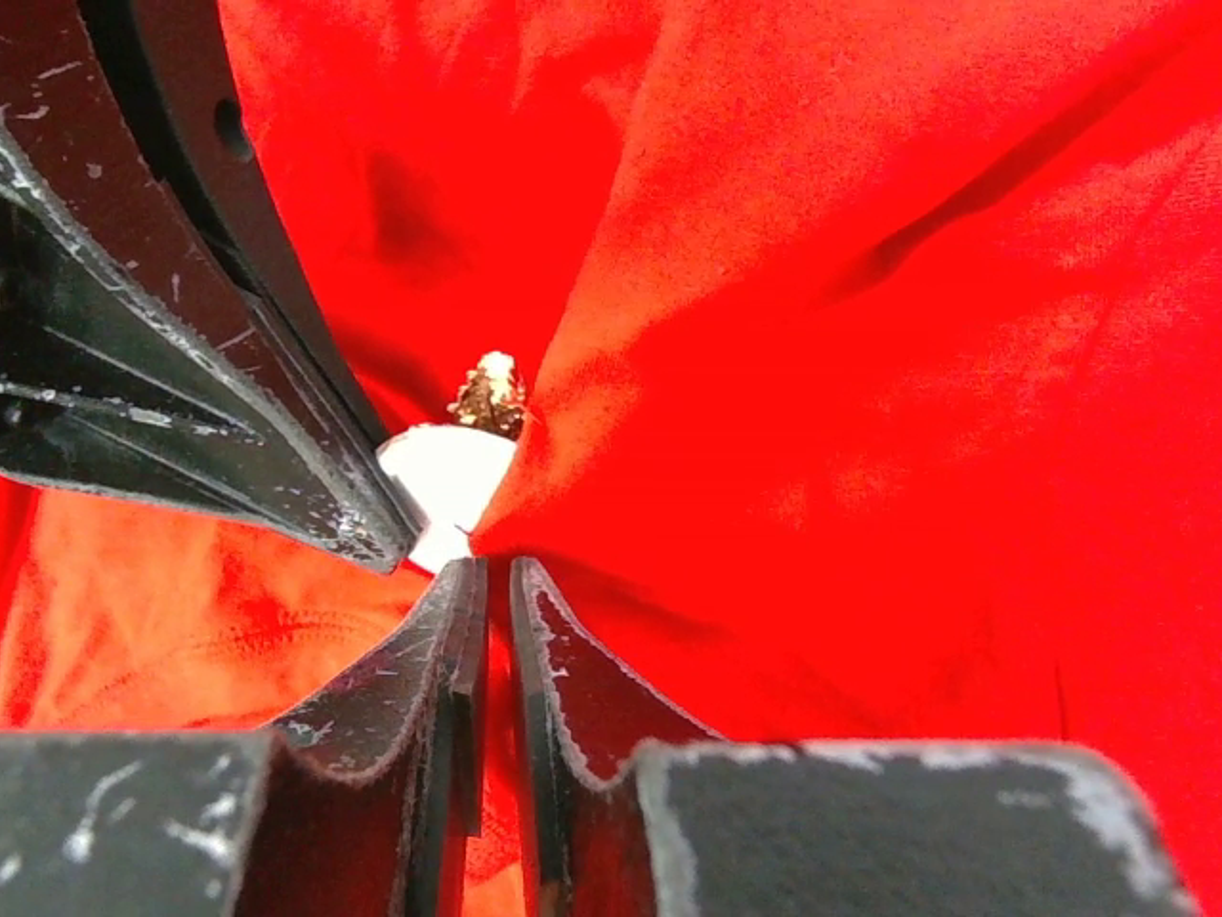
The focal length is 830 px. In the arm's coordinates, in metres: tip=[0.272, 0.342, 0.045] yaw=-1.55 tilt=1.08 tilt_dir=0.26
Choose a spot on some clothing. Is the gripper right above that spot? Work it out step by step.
Clothing: pixel (883, 253)
Going straight down, the gripper lands at: (494, 577)
Offset right in the image ≈ 0.068 m
Offset up in the image ≈ 0.056 m
Image right, in the arm's axes = (cos(yaw), sin(yaw)) = (cos(-1.55), sin(-1.55)) = (0.021, -1.000)
Image up, in the arm's axes = (-sin(yaw), cos(yaw)) = (1.000, 0.021)
Move = offset right · image right + offset up · image up = 0.068 · (0.021, -1.000) + 0.056 · (1.000, 0.021) = (0.057, -0.067) m
New position = tip + move = (0.272, 0.342) + (0.057, -0.067) = (0.329, 0.275) m
Distance to move = √(0.057² + (-0.067)²) = 0.088 m
Lined up (within 0.02 m)? 0.088 ≥ 0.02, so no
